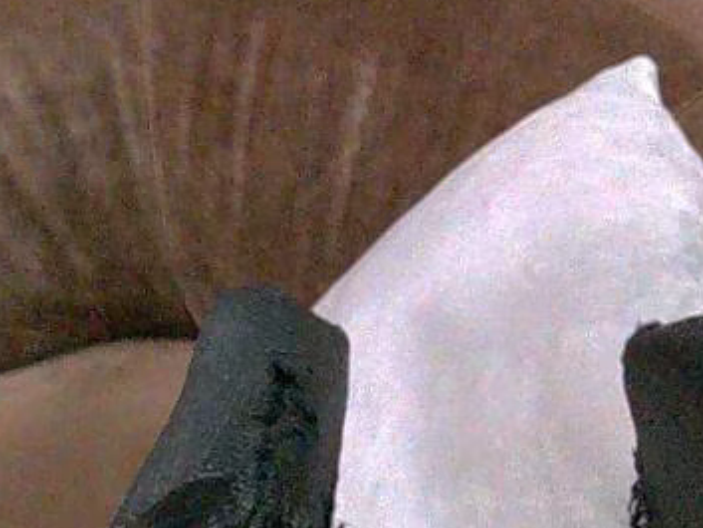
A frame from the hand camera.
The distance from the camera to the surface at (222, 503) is 6 cm.
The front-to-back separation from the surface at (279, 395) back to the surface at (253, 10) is 52 cm.
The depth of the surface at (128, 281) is 71 cm.
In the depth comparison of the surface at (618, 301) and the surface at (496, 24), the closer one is the surface at (618, 301).
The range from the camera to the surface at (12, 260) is 69 cm.
